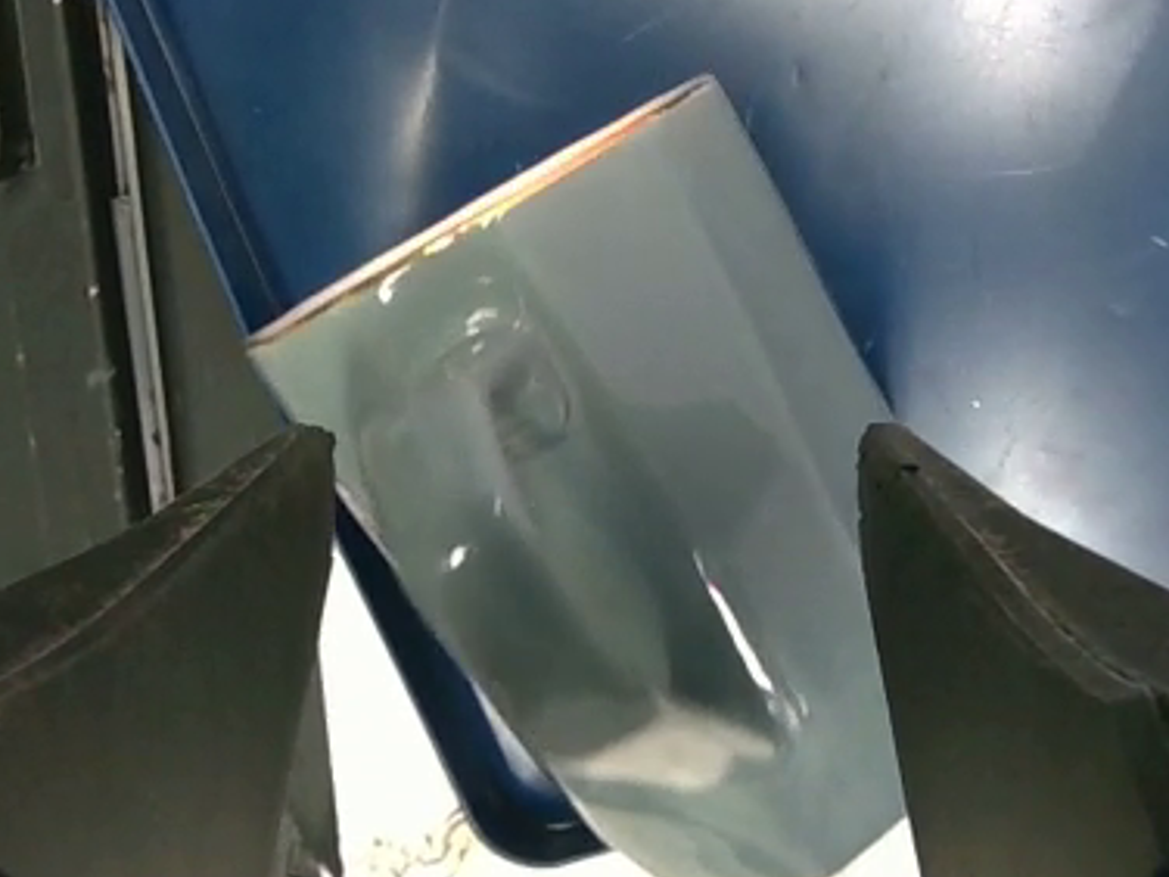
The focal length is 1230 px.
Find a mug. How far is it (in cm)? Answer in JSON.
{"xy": [635, 561], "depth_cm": 15.6}
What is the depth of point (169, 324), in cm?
25.5
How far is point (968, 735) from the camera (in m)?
0.096
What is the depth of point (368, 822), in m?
0.258
